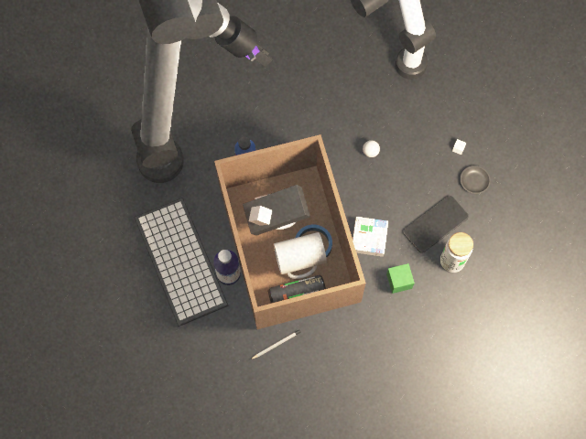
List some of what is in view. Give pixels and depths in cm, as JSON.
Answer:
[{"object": "phone", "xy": [435, 224], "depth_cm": 253.7}, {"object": "bottle", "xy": [227, 267], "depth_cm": 238.7}]

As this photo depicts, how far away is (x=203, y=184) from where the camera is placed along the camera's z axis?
8.474 feet

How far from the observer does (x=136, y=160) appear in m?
2.570

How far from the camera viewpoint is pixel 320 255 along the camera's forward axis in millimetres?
2423

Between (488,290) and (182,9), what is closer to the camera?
(182,9)

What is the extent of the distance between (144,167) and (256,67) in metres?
0.408

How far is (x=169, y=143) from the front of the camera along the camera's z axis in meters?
2.450

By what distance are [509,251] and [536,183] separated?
195 mm

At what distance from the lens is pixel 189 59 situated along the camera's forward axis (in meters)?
2.698

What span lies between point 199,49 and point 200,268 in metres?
0.607

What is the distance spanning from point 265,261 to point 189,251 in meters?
0.187

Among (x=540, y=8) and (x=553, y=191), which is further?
(x=540, y=8)

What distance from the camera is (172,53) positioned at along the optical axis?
2059 millimetres

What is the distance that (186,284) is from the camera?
2.480 m

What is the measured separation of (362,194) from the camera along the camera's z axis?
2.573m

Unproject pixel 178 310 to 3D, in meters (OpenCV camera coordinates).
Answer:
(-0.275, 0.218, 2.458)

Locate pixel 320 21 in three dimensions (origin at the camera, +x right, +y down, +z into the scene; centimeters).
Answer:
(7.4, -52.8, 273.5)

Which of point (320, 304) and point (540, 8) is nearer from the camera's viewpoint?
point (320, 304)
